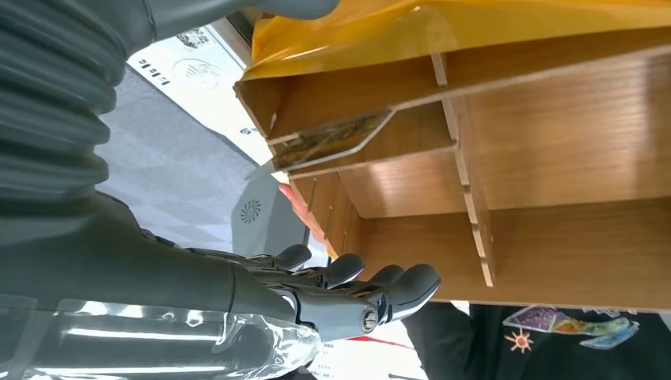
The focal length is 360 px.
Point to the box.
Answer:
(553, 159)

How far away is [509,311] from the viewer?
26.73 inches

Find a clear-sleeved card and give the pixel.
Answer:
(328, 143)

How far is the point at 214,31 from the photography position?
0.195 m

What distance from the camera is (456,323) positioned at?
0.697 meters

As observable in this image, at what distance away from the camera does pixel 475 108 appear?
7.24 inches

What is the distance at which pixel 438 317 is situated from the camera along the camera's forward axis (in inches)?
27.62
